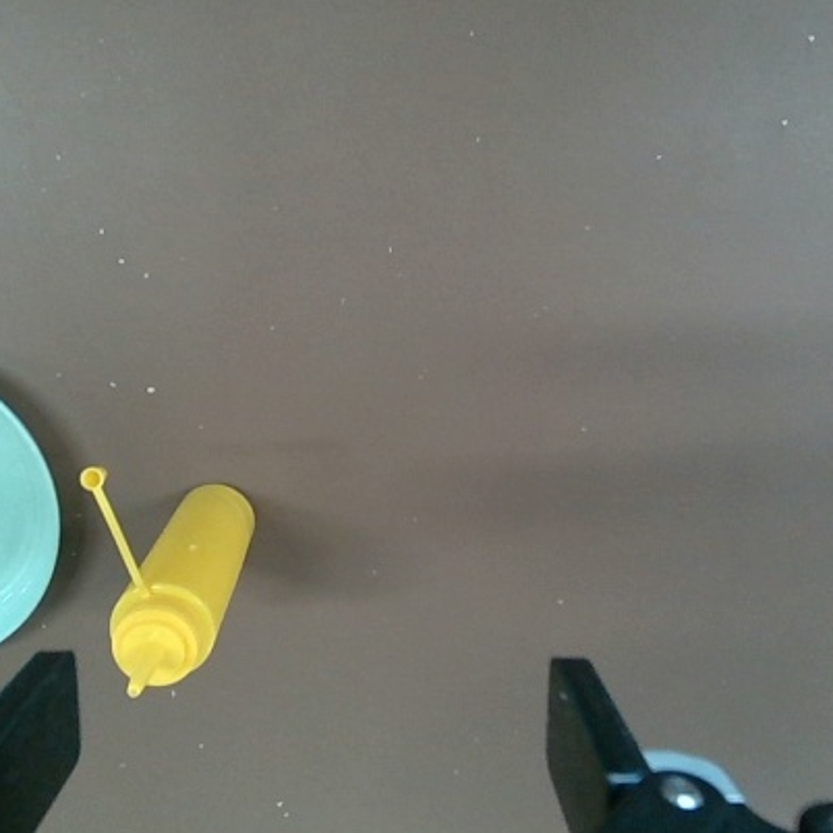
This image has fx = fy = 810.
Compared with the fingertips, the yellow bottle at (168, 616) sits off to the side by three inches to the left.
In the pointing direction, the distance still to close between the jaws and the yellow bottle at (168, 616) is seven inches.
